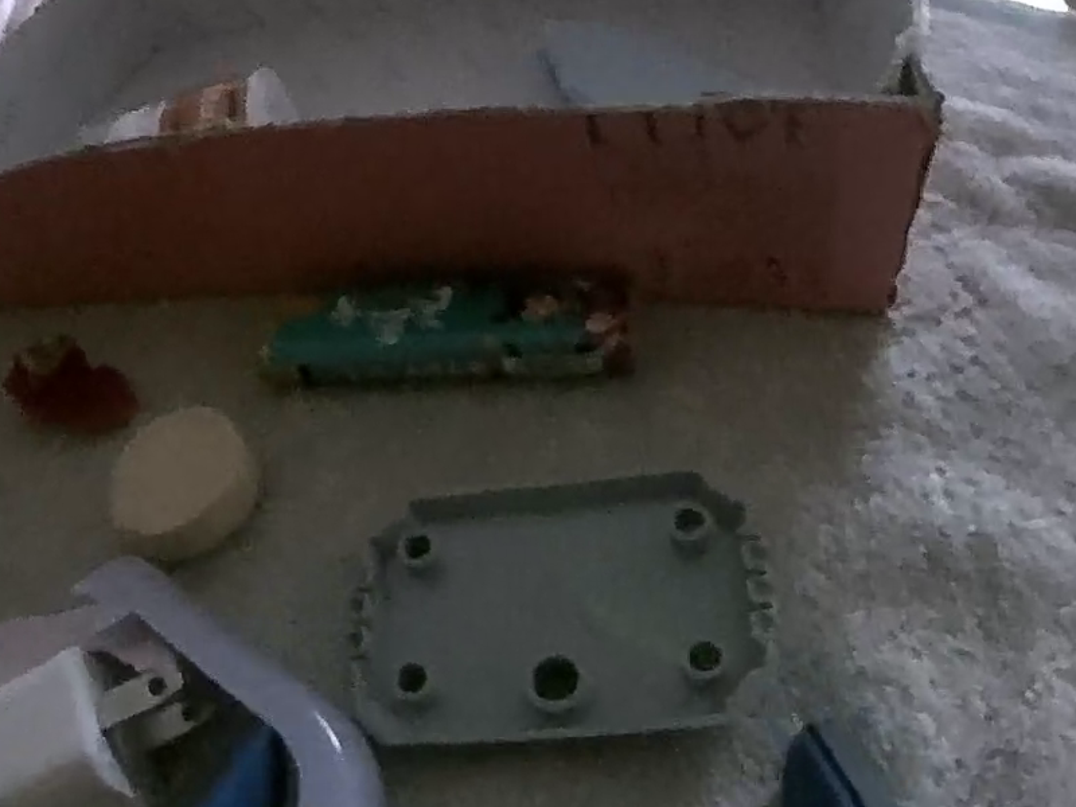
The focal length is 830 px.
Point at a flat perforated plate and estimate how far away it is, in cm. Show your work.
Position in the image: (558, 627)
Edges: (351, 633), (770, 595)
Apparent size = √((770 - 351)² + (633 - 595)²) = 421 px
True size ≈ 6.9 cm
Distance = focal length × true size / apparent size = 830 × 6.9 / 421 = 13.6 cm
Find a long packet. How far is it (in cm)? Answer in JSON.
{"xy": [451, 331], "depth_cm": 15.8}
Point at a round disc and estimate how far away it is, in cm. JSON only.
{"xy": [184, 486], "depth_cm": 14.5}
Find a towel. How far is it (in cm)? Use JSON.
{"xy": [1036, 540], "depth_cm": 13.0}
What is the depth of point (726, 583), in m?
0.13
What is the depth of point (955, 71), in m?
0.21
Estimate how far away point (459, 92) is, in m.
0.22
